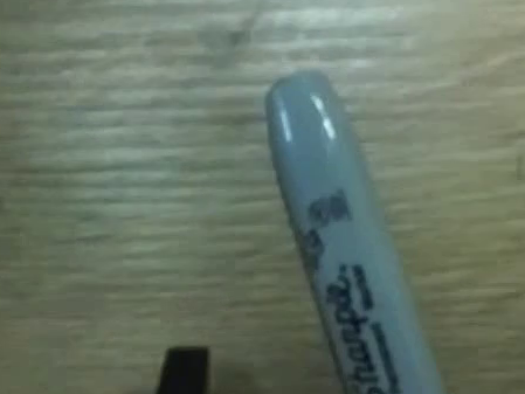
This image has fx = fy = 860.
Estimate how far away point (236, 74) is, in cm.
18.7
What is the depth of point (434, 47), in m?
0.185
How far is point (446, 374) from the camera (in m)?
0.188
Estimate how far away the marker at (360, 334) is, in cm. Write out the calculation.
Actual size ≈ 1.9 cm
Edges: (330, 345), (417, 314)
Size in the image = √((417 − 330)² + (345 − 314)²) = 92 px
Depth = focal length × actual size / size in the image = 860 × 1.9 / 92 = 17.8 cm
